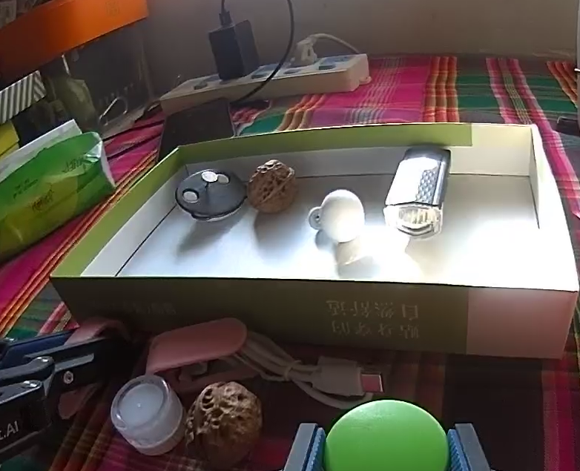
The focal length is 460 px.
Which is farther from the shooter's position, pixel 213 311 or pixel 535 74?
pixel 535 74

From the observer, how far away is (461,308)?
0.430ft

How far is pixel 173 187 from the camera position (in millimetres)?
293

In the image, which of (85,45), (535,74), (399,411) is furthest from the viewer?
(85,45)

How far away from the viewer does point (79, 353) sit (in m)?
0.15

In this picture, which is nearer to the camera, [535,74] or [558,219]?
[558,219]

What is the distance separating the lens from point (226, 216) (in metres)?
0.26

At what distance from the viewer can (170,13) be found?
1.933 ft

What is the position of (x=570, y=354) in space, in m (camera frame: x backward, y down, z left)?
(-0.132, 0.038, -0.096)

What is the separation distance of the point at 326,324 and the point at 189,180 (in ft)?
0.49

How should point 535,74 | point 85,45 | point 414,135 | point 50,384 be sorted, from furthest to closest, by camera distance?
point 85,45 → point 535,74 → point 414,135 → point 50,384

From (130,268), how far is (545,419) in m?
0.22

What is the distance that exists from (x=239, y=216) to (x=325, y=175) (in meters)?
0.06

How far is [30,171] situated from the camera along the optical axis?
1.065ft

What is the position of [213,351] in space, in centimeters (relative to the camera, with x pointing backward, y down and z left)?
(-15.0, 3.8, 2.6)

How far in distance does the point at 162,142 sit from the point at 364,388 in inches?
12.71

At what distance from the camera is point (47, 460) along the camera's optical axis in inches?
5.94

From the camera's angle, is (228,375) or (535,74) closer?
(228,375)

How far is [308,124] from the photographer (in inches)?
14.32

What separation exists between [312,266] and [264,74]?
0.32 metres

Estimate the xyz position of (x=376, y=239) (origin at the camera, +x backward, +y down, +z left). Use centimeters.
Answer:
(-20.9, 0.2, -4.0)

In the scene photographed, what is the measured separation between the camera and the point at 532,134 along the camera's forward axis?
214 millimetres

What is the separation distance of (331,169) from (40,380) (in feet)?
0.64
